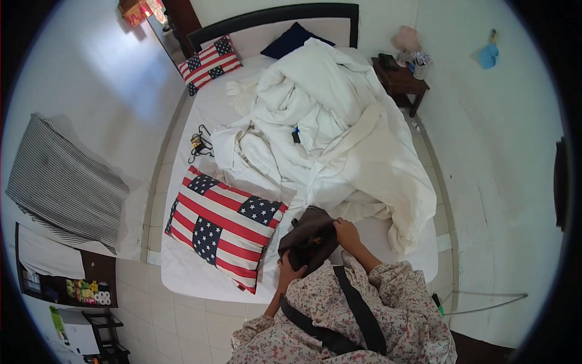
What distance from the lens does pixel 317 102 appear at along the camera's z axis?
0.832 m

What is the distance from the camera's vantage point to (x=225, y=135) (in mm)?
937

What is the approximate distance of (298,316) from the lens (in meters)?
0.280

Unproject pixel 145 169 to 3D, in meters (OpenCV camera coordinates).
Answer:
(-1.571, -0.162, 1.675)

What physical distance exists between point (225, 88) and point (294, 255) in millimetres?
1351

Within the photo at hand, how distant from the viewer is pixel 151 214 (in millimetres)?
1703

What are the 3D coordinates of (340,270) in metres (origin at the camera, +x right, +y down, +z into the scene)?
(0.131, 0.201, 0.383)

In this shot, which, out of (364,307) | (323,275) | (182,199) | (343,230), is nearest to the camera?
(364,307)

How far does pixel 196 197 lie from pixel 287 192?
16.19 inches

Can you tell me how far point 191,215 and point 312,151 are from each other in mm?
614

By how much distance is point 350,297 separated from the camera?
0.831 feet

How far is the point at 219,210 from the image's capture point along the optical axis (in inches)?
27.29

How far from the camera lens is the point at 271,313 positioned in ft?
1.386

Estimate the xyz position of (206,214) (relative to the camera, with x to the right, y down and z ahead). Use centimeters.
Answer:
(-31.2, 12.5, 70.1)

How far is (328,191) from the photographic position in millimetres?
774

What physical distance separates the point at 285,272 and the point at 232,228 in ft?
0.871

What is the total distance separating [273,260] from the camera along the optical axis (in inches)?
30.45

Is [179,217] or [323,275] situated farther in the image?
[179,217]

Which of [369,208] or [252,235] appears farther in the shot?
[369,208]

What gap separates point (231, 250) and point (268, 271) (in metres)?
0.209

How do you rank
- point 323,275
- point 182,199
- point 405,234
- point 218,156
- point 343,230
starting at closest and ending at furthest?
point 323,275 → point 343,230 → point 405,234 → point 182,199 → point 218,156

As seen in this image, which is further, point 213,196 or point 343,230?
point 213,196

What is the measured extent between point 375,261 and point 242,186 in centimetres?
63.9
